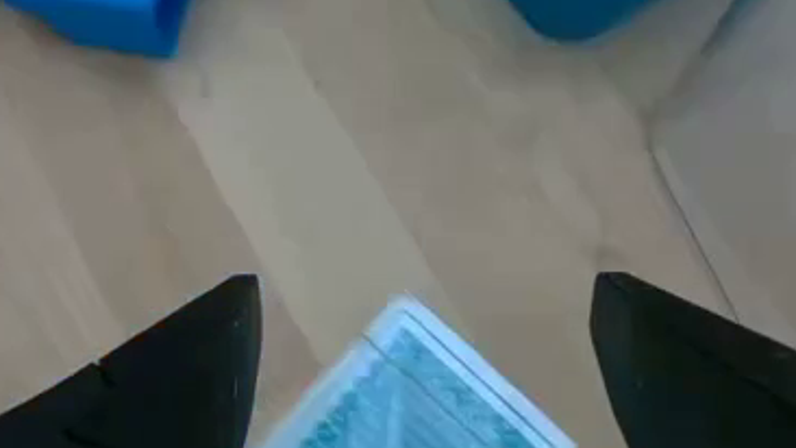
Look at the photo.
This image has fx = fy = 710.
How far must you still advance to be level with the blue-backed card located at (401, 440), in centimetres?
7.3cm
does the gripper's pointing line pass within 4cm of the blue-backed card located at (401, 440)
Yes or no?
No
